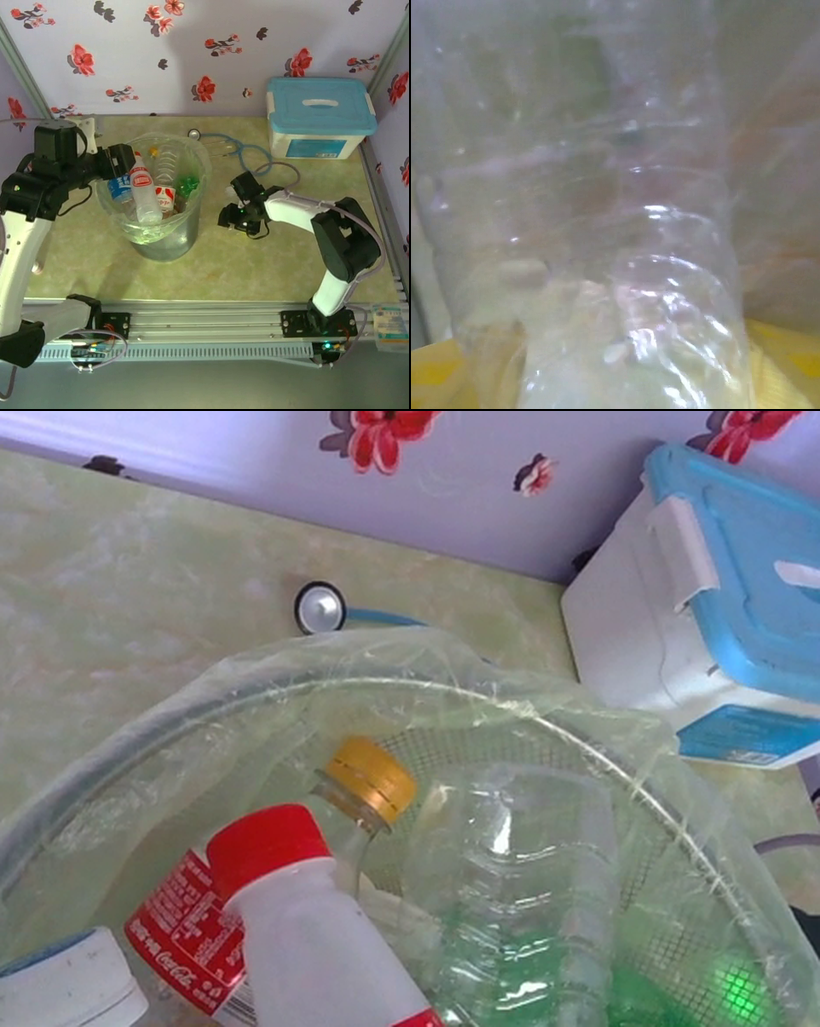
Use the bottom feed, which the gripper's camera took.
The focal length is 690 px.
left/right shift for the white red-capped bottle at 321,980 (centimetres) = left: 2
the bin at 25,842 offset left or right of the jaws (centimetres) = left: 9
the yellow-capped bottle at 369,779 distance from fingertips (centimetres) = 13
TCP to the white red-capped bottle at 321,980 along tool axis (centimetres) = 5
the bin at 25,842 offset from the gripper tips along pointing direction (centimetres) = 6
